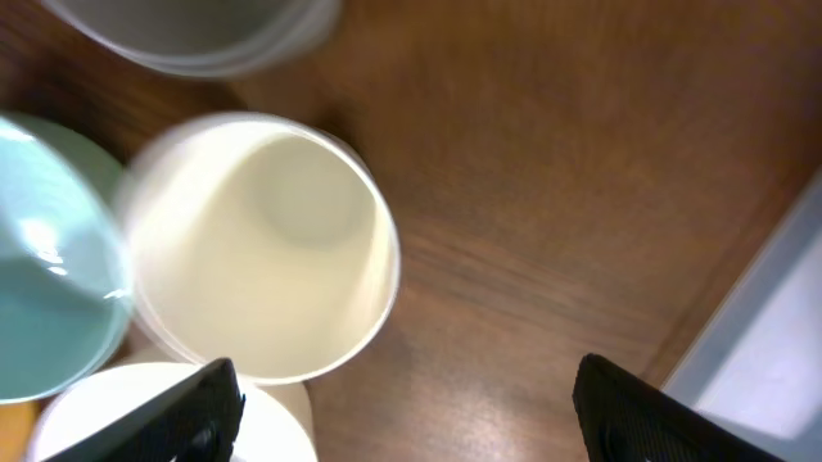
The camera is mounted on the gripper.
Query: Let me know the depth of the blue bowl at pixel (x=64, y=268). [millimetres] A rough figure will do.
Result: Approx. 202 mm.
Query: Which direction, left or right, aligns the end effector with the blue bowl?
Result: Left.
Query: I need the distance between the fingertips and the cup at pixel (x=261, y=230). [millimetres] A rough figure will do.
Result: Approx. 124 mm.
